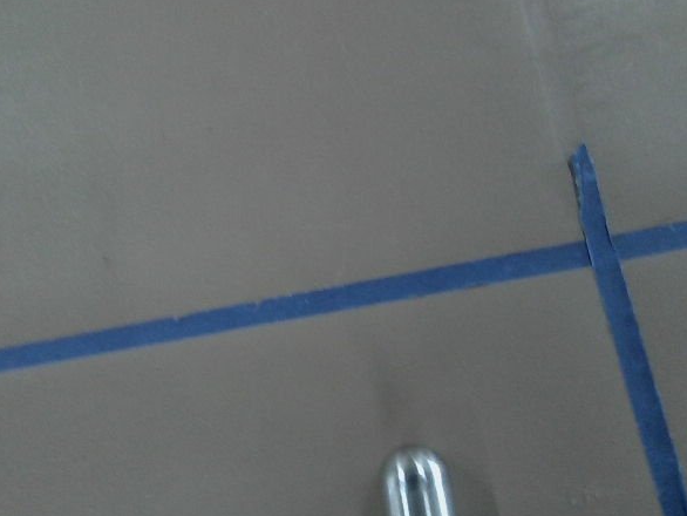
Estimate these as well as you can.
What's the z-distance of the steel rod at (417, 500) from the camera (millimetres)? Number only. 193
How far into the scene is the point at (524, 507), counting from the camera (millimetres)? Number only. 190
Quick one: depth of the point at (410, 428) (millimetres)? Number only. 200
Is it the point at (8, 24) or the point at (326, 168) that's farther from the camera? point at (8, 24)
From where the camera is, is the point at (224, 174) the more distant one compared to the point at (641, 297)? yes
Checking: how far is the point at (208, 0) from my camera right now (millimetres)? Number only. 250
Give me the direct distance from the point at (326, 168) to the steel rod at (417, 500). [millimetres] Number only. 132
